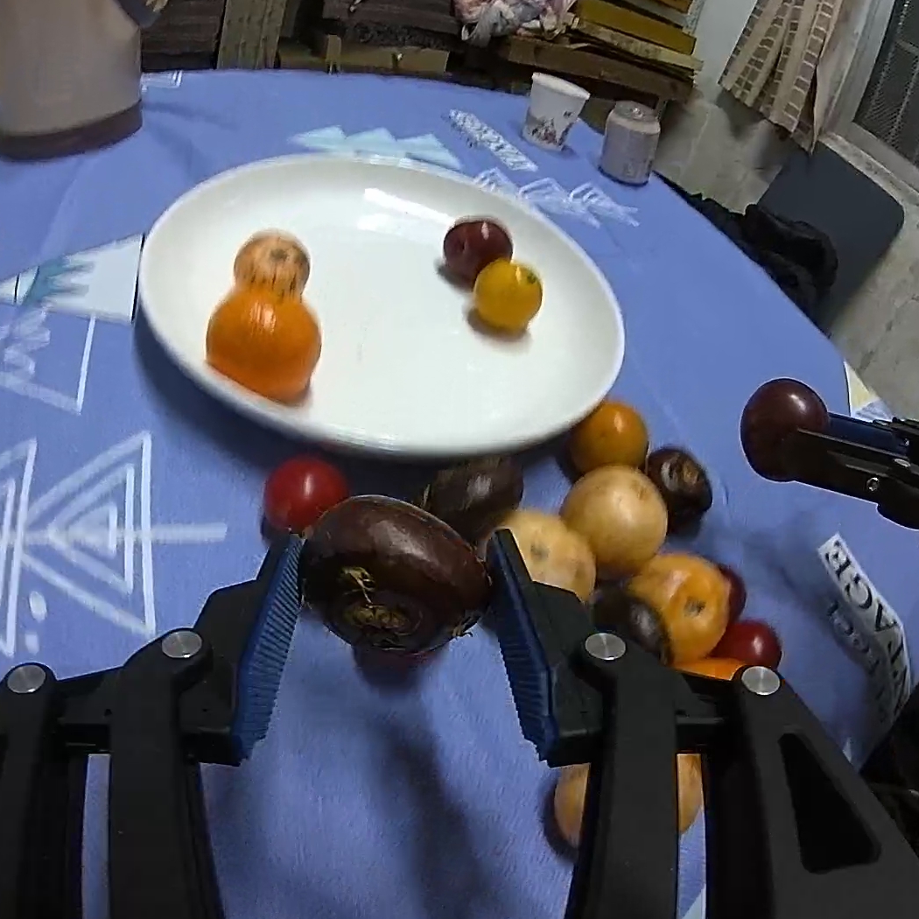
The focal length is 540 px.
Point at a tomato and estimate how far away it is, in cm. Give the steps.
Pixel: (303, 488)
Endpoints: (266, 518), (332, 466)
Apparent size = √((332 - 266)² + (518 - 466)²) = 84 px
Actual size ≈ 3.0 cm
Distance from the camera = focal length · actual size / apparent size = 540 · 3.0 / 84 = 19.3 cm
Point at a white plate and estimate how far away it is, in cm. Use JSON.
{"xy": [410, 382], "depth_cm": 25.2}
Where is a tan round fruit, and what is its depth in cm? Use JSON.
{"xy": [613, 508], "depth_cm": 18.9}
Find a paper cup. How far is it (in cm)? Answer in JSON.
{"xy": [556, 101], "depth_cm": 53.9}
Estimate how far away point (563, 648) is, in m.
0.078
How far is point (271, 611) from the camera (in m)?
0.091
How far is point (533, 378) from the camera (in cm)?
27.0
